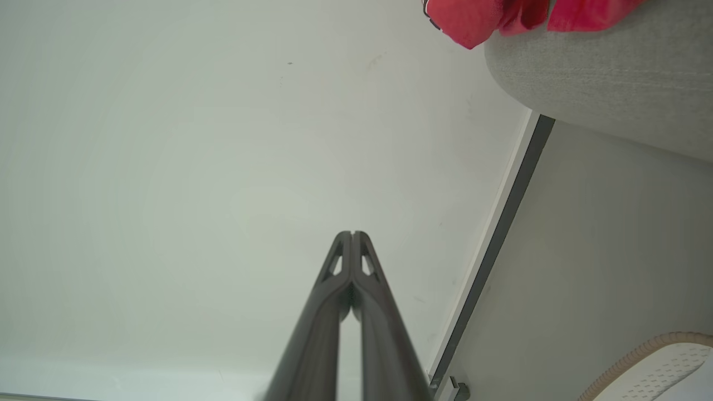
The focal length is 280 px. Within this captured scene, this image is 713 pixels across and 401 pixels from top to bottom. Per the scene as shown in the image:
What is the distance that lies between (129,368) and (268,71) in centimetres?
110.6

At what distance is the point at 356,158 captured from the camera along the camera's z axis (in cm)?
62.5

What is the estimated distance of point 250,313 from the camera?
84.8cm

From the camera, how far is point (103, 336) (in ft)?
2.778

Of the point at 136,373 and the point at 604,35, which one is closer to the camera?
the point at 604,35

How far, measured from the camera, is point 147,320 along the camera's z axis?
826 millimetres

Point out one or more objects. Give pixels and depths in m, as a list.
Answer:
- clothing [489, 16]: 0.214 m
- seat [601, 78]: 0.188 m

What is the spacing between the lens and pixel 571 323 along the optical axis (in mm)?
547

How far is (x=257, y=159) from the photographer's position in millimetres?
613

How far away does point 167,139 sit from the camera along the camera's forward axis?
578 millimetres

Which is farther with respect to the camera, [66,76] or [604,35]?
[66,76]

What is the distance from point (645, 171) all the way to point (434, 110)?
37.9 cm

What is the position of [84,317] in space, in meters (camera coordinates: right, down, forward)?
(-0.832, 0.289, 0.800)

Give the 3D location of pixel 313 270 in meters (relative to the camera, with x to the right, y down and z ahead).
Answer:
(-0.122, 0.135, 0.777)

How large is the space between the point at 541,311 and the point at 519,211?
253 millimetres

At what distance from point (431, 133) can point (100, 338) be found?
117.5 cm

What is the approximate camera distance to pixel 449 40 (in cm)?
51.9

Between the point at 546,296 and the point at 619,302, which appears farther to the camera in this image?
the point at 546,296
